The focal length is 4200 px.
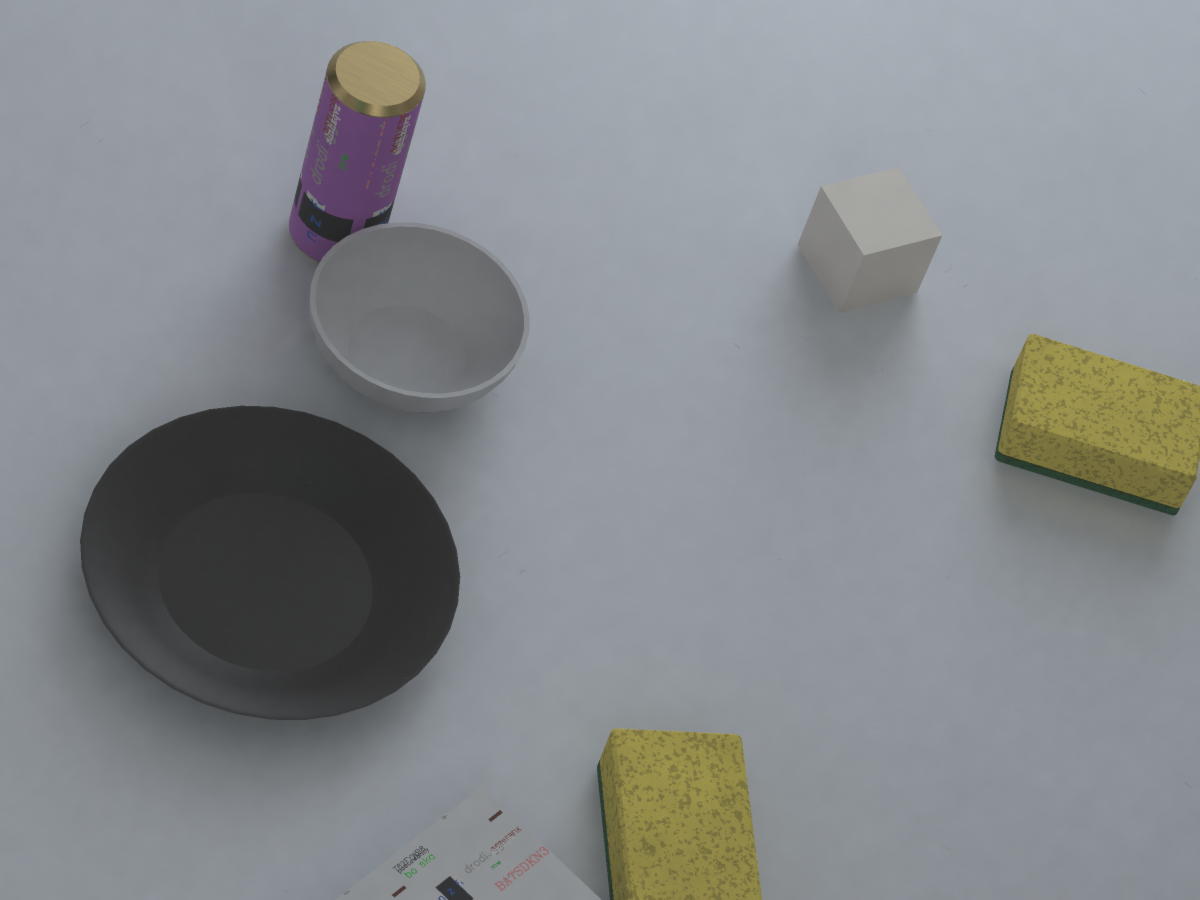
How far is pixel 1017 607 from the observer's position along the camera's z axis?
7.419 ft

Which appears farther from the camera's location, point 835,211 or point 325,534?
point 835,211

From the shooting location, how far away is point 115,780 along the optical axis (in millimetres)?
2072

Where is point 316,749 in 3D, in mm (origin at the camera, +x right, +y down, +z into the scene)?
(-142, 151, 2109)

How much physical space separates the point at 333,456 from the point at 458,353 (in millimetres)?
113

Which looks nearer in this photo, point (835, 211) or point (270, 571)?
point (270, 571)

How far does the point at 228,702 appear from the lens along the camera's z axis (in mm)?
2088

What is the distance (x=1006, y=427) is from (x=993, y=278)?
127mm

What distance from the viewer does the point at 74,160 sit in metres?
2.304

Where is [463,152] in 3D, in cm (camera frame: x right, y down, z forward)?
(-7.7, -16.8, 237.0)

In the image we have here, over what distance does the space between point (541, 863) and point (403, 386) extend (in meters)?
0.319

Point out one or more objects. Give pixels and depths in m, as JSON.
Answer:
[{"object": "sponge", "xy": [1101, 425], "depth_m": 2.305}, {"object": "plate", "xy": [270, 563], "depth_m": 2.166}]

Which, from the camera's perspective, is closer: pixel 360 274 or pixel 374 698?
pixel 374 698

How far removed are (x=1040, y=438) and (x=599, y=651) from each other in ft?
0.948

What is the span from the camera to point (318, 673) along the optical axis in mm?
2128

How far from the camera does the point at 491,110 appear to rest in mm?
2394

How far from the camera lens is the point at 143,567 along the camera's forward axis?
214.3 centimetres

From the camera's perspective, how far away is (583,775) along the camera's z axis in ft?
7.003
